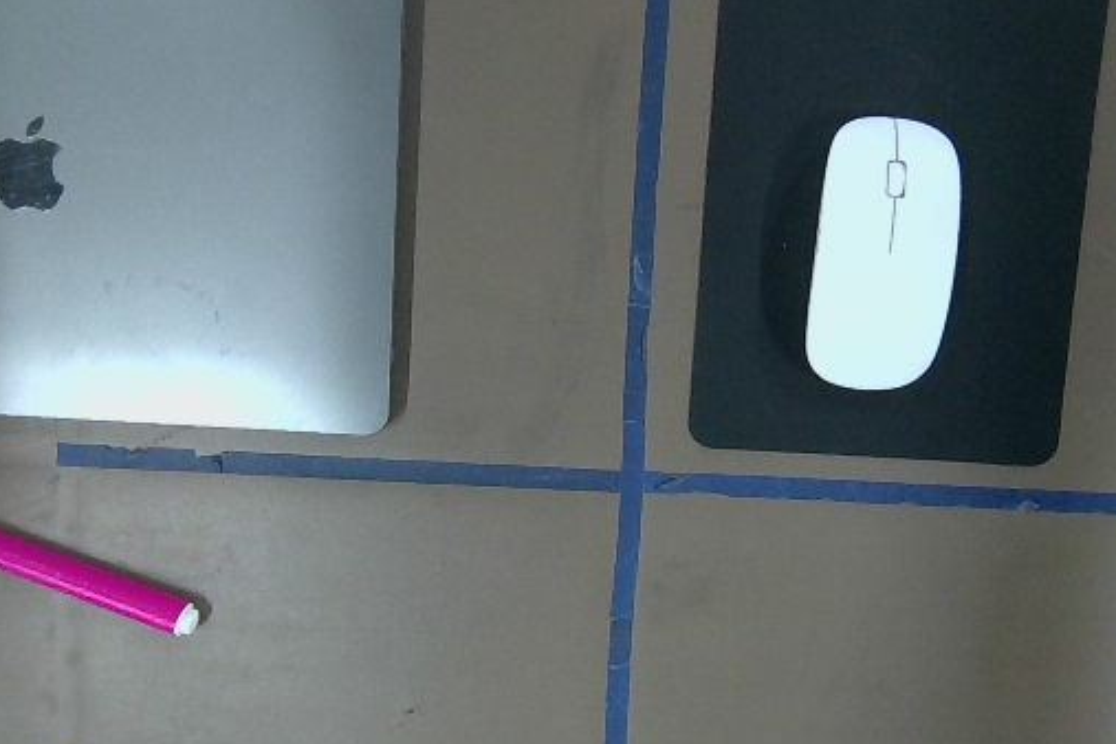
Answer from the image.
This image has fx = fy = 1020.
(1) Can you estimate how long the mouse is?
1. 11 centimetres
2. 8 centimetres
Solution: 1
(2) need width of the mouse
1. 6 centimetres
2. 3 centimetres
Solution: 1
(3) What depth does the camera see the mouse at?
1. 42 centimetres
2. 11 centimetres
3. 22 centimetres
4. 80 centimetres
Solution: 1
